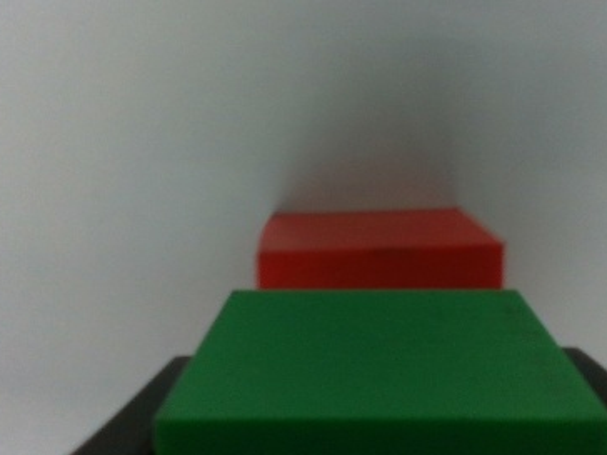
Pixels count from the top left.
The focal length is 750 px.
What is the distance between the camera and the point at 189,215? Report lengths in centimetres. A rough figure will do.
19 cm.
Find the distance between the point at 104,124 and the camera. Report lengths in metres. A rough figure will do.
0.19 m.
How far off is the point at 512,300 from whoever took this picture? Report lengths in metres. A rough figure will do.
0.14 m.
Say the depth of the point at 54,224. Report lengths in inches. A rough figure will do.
8 in.
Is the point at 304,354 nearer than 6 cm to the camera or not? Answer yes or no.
No.
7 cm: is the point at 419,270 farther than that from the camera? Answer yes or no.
Yes.
